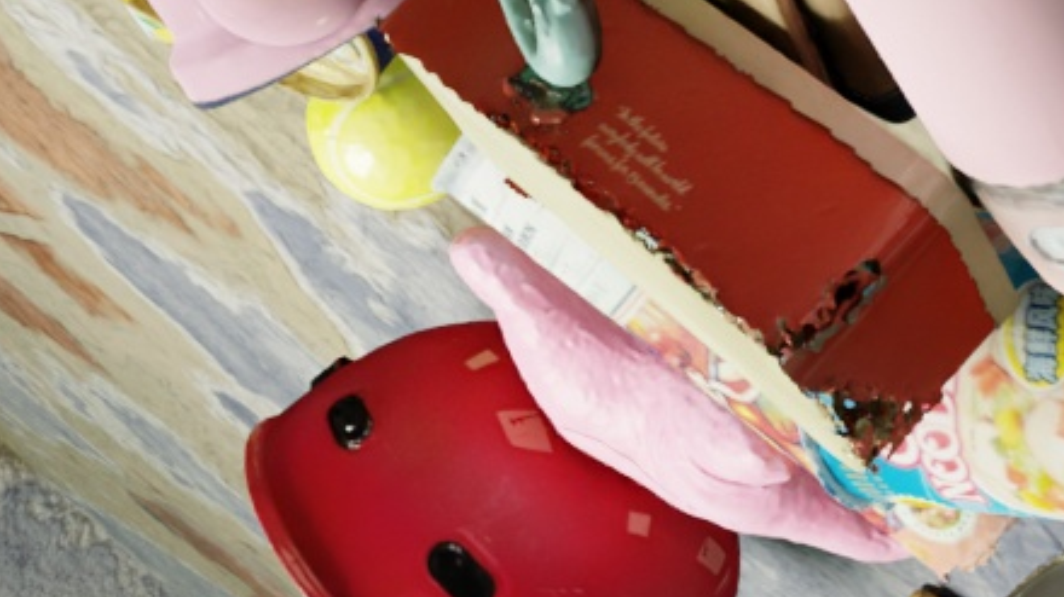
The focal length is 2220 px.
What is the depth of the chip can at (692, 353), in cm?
72.9
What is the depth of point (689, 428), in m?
0.805
